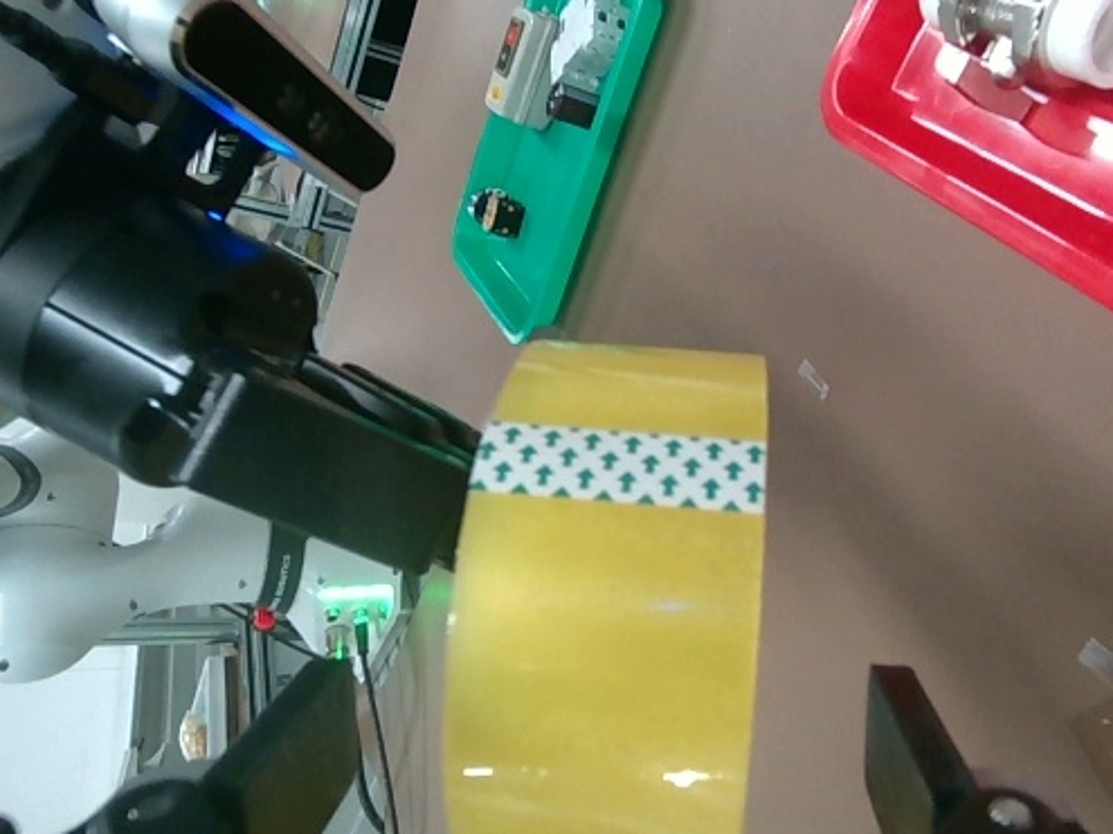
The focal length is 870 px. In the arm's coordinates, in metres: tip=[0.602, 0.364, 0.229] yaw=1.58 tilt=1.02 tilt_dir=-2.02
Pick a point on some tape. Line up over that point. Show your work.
Tape: at (605, 612)
Going straight down, the gripper lands at: (620, 684)
Offset right in the picture ≈ 0.021 m
Offset up in the picture ≈ 0.013 m
Picture right, in the arm's axes = (cos(yaw), sin(yaw)) = (cos(1.58), sin(1.58)) = (-0.009, 1.000)
Picture up, in the arm's axes = (-sin(yaw), cos(yaw)) = (-1.000, -0.009)
Move = offset right * picture right + offset up * picture up = 0.021 * (-0.009, 1.000) + 0.013 * (-1.000, -0.009) = (-0.013, 0.021) m
Goal = tip + move = (0.602, 0.364) + (-0.013, 0.021) = (0.589, 0.385) m
Length of the move = sqrt((-0.013)^2 + 0.021^2) = 0.025 m
Lined up to begin with (within 0.02 m)? 0.025 >= 0.02, so no
